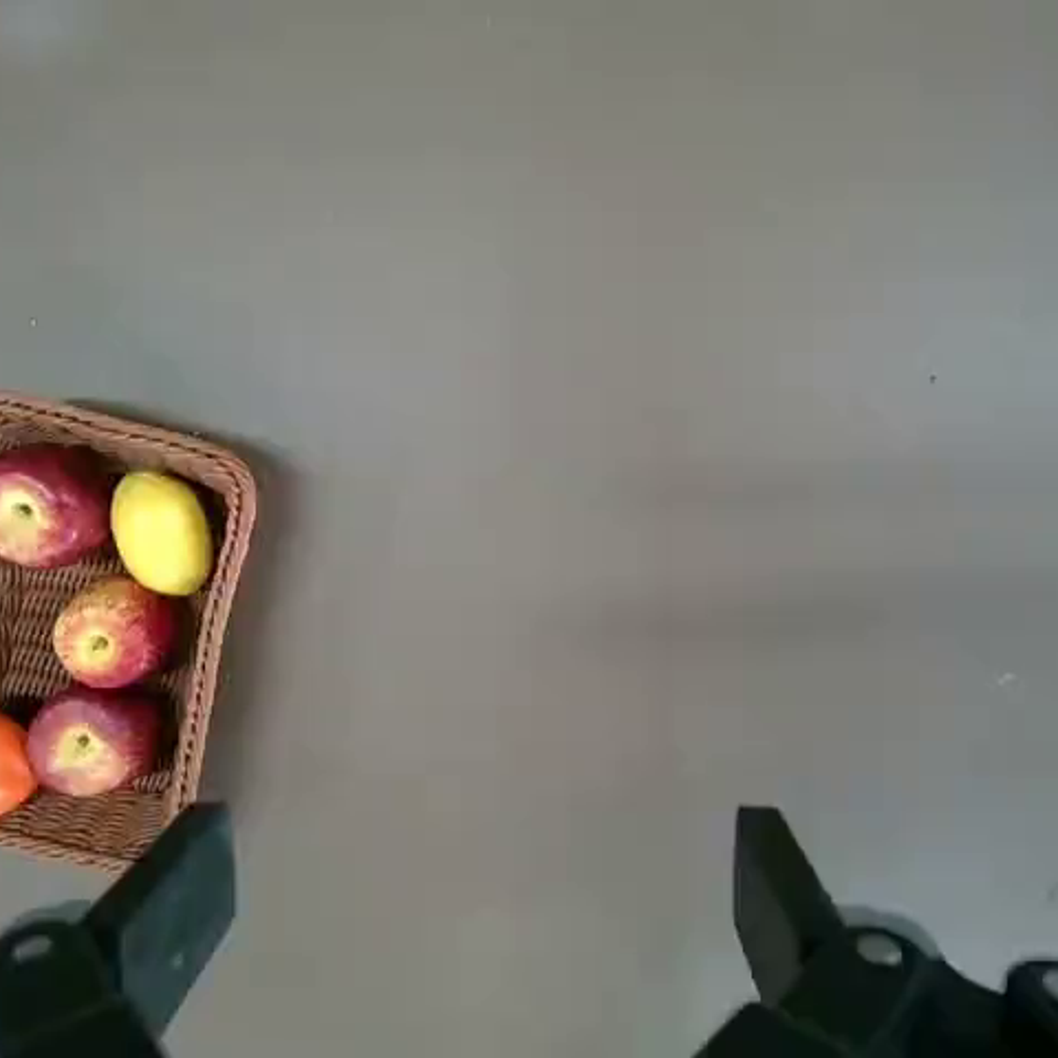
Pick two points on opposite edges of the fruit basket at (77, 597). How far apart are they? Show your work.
Physical span ≈ 29.9 cm
Edge pixels: (24, 849), (115, 418)
Apparent span = √((115 - 24)² + (849 - 418)²) = 441 px
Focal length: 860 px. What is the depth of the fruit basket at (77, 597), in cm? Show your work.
Depth = focal length × physical span / apparent span = 860 × 29.9 / 441 = 58.3 cm
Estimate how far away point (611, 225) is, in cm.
57.9
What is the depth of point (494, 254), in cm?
58.1
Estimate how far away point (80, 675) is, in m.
0.546
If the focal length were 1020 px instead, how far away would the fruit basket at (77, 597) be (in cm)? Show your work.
Depth = focal length × physical span / apparent span = 1020 × 29.9 / 441 = 69.2 cm
